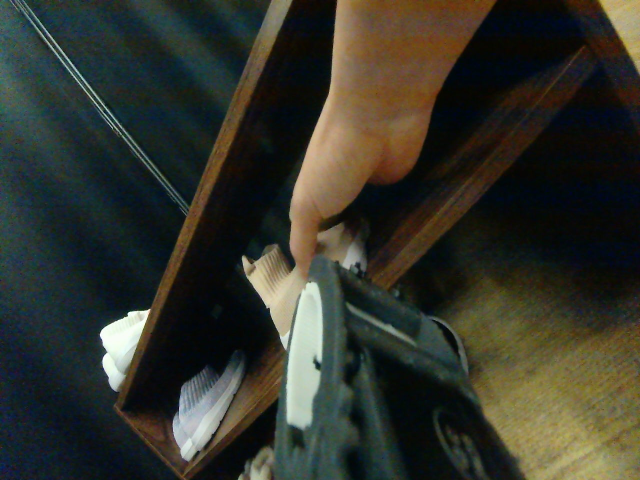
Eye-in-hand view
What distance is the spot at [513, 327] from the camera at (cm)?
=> 21.5cm.
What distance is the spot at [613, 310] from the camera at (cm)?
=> 17.0cm.
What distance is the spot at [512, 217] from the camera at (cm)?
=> 27.0cm.
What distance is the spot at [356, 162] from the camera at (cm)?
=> 14.7cm.
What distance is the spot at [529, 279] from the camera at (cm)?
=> 22.4cm.
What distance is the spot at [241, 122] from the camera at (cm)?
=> 18.1cm.
